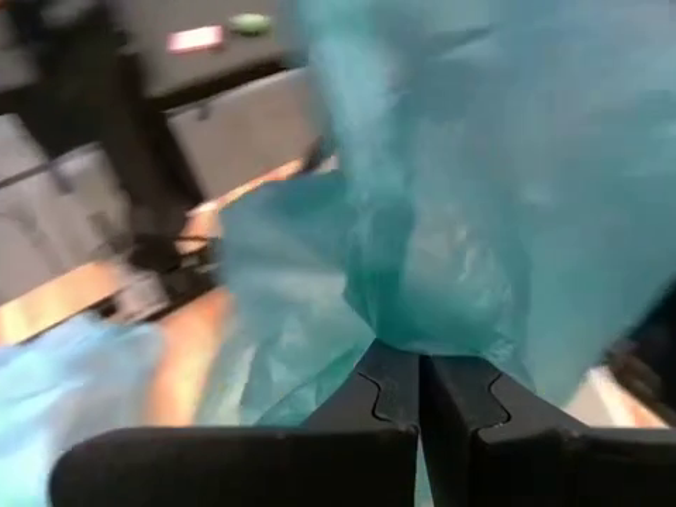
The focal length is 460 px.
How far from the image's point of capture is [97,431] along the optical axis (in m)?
0.503

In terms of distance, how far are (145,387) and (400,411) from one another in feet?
1.994

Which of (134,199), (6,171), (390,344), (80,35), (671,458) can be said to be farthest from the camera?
(6,171)

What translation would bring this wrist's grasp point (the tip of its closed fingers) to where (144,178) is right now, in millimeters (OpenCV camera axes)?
(-231, -103, 413)

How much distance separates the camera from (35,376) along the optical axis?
1.571 feet

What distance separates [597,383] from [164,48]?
0.919m

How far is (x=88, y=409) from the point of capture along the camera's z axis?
49.2 centimetres

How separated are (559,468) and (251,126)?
243.2 centimetres

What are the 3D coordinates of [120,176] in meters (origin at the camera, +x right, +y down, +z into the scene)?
(-0.234, -0.083, 0.516)

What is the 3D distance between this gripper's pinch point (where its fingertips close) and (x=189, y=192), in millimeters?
533

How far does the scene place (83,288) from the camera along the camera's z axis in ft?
2.401

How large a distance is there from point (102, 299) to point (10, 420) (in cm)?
25.8

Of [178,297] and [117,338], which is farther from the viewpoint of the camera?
[178,297]

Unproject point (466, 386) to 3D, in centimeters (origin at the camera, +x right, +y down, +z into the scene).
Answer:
(2.0, 2.0, 6.7)

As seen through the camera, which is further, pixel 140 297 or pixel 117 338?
pixel 140 297

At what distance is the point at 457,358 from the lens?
7.7 cm

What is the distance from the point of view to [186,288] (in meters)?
0.651

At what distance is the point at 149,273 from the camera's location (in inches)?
24.45

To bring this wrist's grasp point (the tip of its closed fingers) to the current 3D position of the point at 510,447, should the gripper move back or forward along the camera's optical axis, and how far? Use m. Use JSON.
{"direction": "back", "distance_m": 0.059}

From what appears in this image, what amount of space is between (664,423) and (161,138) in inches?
25.45

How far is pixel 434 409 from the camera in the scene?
0.079 m

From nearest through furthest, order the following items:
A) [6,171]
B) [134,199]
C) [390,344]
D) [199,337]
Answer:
[390,344] → [134,199] → [199,337] → [6,171]

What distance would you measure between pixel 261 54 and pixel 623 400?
79.8 cm

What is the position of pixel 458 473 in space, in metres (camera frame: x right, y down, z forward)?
(0.018, 0.033, 0.067)

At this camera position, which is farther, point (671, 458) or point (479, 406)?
point (479, 406)

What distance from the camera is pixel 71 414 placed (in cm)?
47.7

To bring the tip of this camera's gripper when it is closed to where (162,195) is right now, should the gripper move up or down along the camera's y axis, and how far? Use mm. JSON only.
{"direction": "up", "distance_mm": 88}
